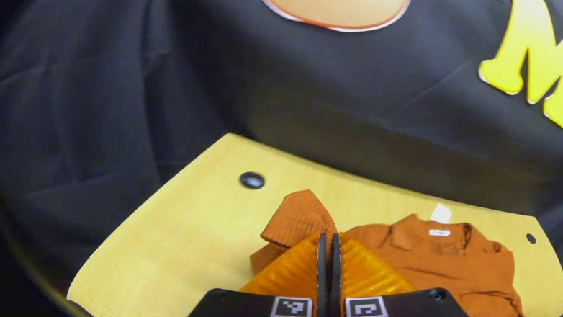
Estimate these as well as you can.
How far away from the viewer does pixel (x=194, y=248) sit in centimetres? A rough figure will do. Approximately 28 centimeters.
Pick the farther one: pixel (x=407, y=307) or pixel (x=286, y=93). Pixel (x=286, y=93), by depth.
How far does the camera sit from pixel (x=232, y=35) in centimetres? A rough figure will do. Roughly 38 centimeters.
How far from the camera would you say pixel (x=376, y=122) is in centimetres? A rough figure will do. About 40 centimeters from the camera.
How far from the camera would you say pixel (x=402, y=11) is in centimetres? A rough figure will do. Roughly 27 centimeters.
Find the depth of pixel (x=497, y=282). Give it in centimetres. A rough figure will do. 20 centimeters, roughly.
